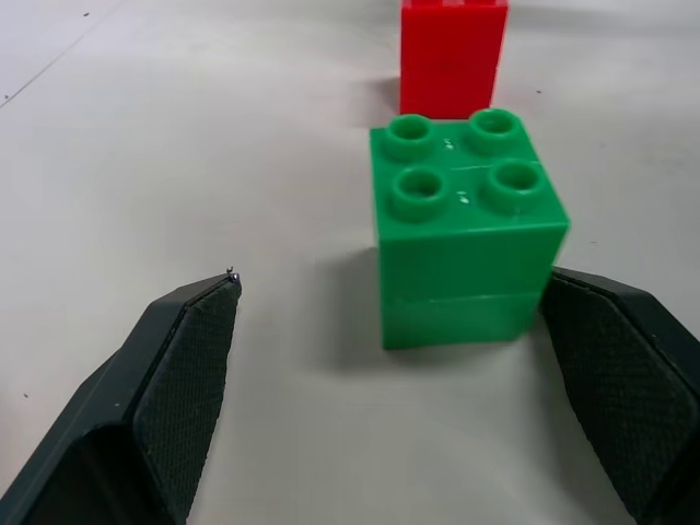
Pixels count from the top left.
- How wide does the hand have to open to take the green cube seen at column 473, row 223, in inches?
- about 1.3 in
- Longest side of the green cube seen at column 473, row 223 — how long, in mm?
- about 48 mm
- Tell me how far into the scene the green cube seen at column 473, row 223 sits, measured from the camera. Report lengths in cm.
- about 7.4 cm
